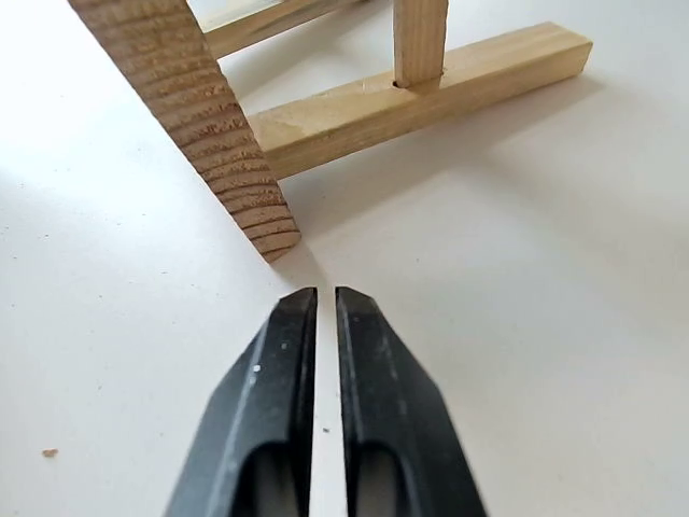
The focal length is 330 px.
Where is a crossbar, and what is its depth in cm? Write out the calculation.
Location: (419, 37)
Endpoints: (394, 44), (445, 44)
Span in pixels = 445 - 394 = 51 px
Real span ≈ 2.6 cm
Depth = focal length · real span / span in pixels = 330 · 2.6 / 51 = 16.8 cm
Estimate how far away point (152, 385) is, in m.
0.145
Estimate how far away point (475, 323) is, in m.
0.136
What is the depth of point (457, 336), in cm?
13.4
